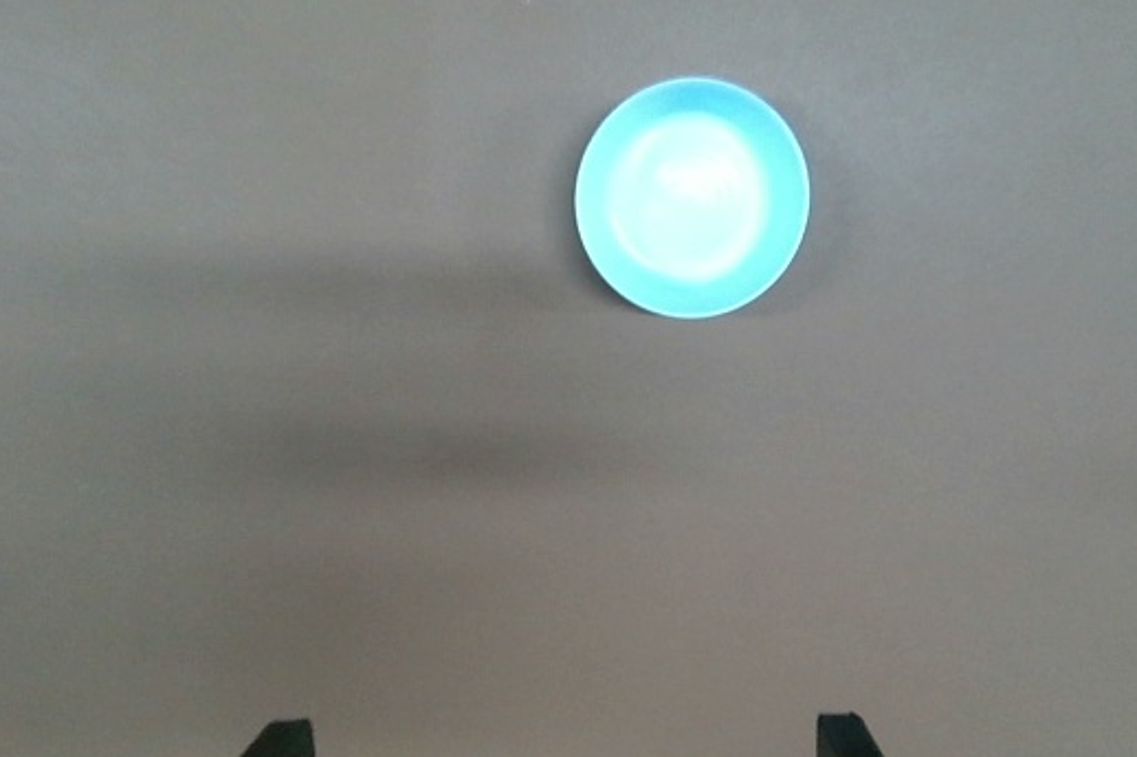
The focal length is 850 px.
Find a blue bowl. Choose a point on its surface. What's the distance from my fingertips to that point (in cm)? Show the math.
Where the fingertips would meet: pixel (567, 731), depth ≈ 16.4 cm
Blue bowl: pixel (693, 174), depth ≈ 45.9 cm
Forward = object depth − fingertip depth = 45.9 − 16.4 = 29.5 cm
Right of the fingertips ≈ 4.9 cm
Down from the fingertips ≈ -19.3 cm
Distance = √(forward² + right² + down²) = √(29.5² + 4.9² + (-19.3)²) = 35.6 cm
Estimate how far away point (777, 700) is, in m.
0.55
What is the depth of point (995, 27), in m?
0.44
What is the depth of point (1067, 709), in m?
0.55
